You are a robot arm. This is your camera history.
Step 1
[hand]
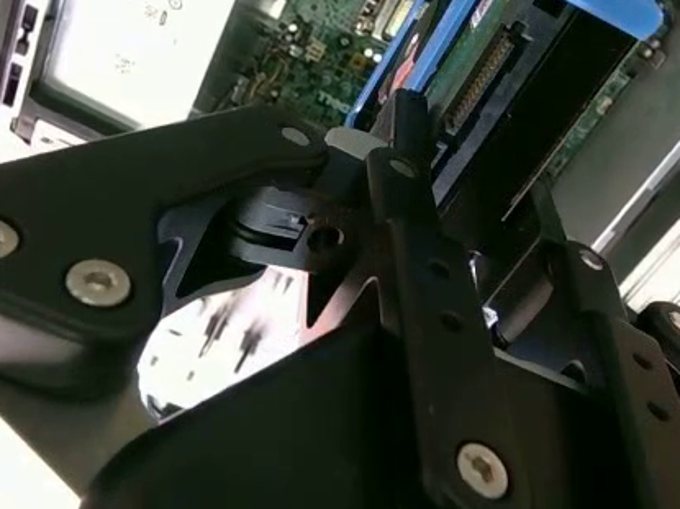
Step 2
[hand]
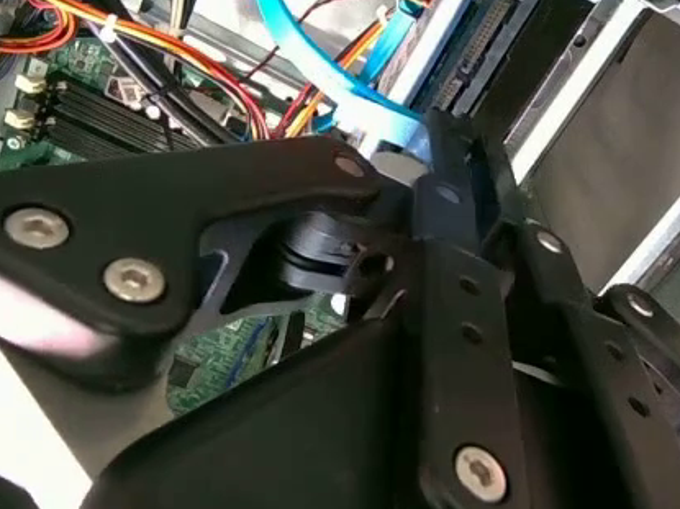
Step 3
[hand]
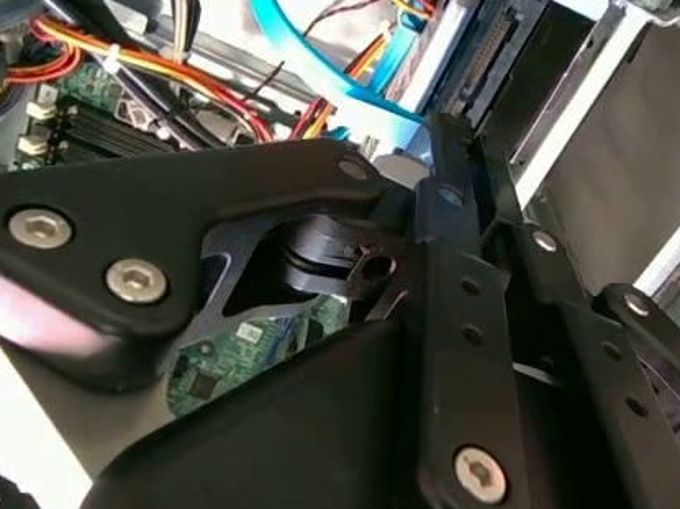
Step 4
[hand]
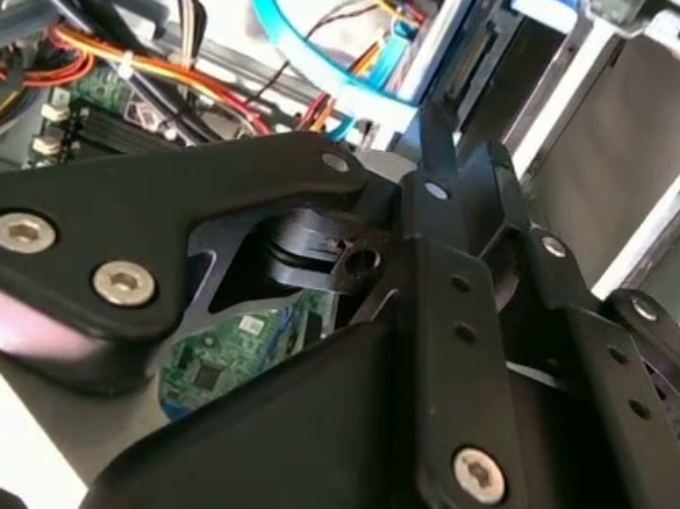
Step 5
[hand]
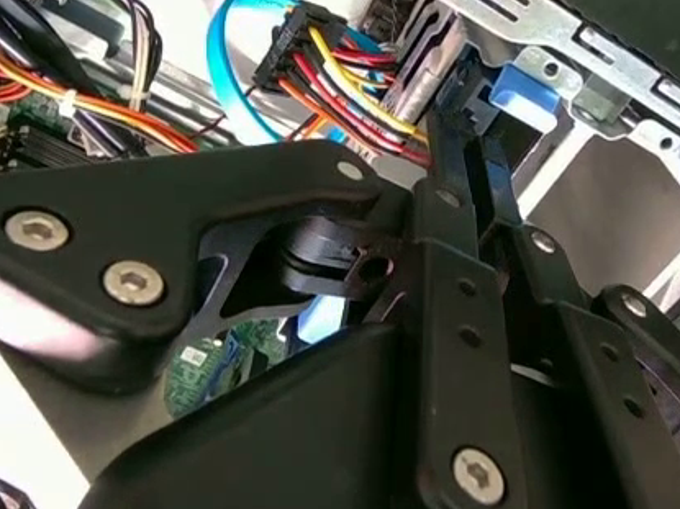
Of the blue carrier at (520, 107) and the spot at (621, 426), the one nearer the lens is the spot at (621, 426).
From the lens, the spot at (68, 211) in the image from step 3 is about 8.0 cm away.
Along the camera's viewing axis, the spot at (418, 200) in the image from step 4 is 11.8 cm out.
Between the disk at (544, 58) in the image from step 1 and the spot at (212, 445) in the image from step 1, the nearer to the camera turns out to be the spot at (212, 445) in the image from step 1.
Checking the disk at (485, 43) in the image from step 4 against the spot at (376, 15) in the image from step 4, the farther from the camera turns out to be the spot at (376, 15) in the image from step 4.
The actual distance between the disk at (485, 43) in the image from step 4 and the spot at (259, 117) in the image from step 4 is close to 12.3 cm.
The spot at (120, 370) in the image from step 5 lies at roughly 7.2 cm from the camera.
